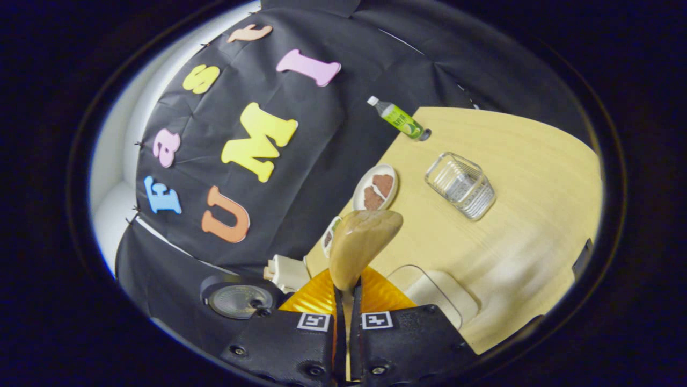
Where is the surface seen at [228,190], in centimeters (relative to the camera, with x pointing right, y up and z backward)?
(-59.0, 4.4, -73.9)

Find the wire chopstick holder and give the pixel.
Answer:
(461,185)

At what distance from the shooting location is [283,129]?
68.2 centimetres

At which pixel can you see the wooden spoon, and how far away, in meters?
[362, 244], 0.085 meters

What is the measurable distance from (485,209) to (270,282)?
537 millimetres

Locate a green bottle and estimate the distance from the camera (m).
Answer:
(397, 118), 0.433 m

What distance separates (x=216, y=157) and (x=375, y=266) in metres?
0.886

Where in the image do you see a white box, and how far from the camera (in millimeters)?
(287, 271), 612 millimeters

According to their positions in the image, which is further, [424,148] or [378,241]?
[424,148]

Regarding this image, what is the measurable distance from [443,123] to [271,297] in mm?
788

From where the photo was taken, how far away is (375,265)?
0.442 m

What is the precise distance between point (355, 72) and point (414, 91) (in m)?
0.297

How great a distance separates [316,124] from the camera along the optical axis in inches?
26.94

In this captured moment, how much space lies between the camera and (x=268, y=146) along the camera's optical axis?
2.317 feet

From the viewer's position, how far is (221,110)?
1.888 ft

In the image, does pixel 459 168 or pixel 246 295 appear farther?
pixel 246 295

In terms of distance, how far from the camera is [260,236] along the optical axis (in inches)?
33.51

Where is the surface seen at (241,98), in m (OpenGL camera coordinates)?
(-0.488, 0.535, -0.573)

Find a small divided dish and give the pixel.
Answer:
[328, 236]

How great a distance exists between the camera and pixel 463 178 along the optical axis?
10.89 inches

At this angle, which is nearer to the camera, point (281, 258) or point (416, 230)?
point (416, 230)

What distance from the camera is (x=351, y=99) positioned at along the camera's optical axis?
644 mm
